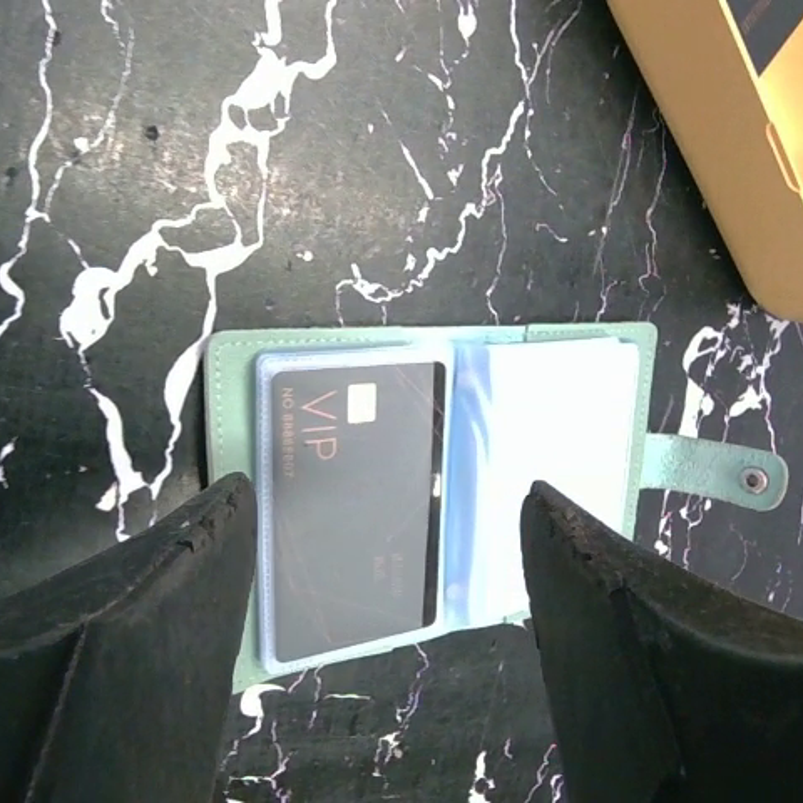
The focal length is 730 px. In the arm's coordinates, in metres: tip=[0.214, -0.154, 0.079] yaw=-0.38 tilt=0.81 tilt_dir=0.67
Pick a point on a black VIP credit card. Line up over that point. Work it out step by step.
Black VIP credit card: at (358, 417)
Spot straight below the gripper: (295, 440)
Offset right in the image ≈ 0.018 m
Offset up in the image ≈ 0.005 m
Image right, in the arm's axes = (cos(yaw), sin(yaw)) = (cos(-0.38), sin(-0.38)) = (0.929, -0.371)
Image up, in the arm's axes = (-sin(yaw), cos(yaw)) = (0.371, 0.929)
Move = offset right * image right + offset up * image up = 0.018 * (0.929, -0.371) + 0.005 * (0.371, 0.929) = (0.019, -0.002) m
Target = tip + move = (0.214, -0.154) + (0.019, -0.002) = (0.233, -0.156) m
Length of the move = sqrt(0.019^2 + (-0.002)^2) = 0.019 m
Lined up already (within 0.02 m)? 0.019 < 0.02, so yes
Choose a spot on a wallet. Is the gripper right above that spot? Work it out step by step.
Wallet: at (506, 402)
Spot straight below the gripper: (295, 440)
Offset right in the image ≈ 0.068 m
Offset up in the image ≈ 0.006 m
Image right, in the arm's axes = (cos(yaw), sin(yaw)) = (cos(-0.38), sin(-0.38)) = (0.929, -0.371)
Image up, in the arm's axes = (-sin(yaw), cos(yaw)) = (0.371, 0.929)
Move = offset right * image right + offset up * image up = 0.068 * (0.929, -0.371) + 0.006 * (0.371, 0.929) = (0.065, -0.020) m
Target = tip + move = (0.214, -0.154) + (0.065, -0.020) = (0.279, -0.174) m
Length of the move = sqrt(0.065^2 + (-0.020)^2) = 0.068 m
Lined up (within 0.02 m)? 0.068 >= 0.02, so no
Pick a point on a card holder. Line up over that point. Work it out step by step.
Card holder: at (726, 472)
Spot straight below the gripper: (295, 440)
Offset right in the image ≈ 0.159 m
Offset up in the image ≈ -0.026 m
Image right, in the arm's axes = (cos(yaw), sin(yaw)) = (cos(-0.38), sin(-0.38)) = (0.929, -0.371)
Image up, in the arm's axes = (-sin(yaw), cos(yaw)) = (0.371, 0.929)
Move = offset right * image right + offset up * image up = 0.159 * (0.929, -0.371) + (-0.026) * (0.371, 0.929) = (0.138, -0.083) m
Target = tip + move = (0.214, -0.154) + (0.138, -0.083) = (0.352, -0.237) m
Length of the move = sqrt(0.138^2 + (-0.083)^2) = 0.161 m
Lined up already (within 0.02 m)? 0.161 >= 0.02, so no
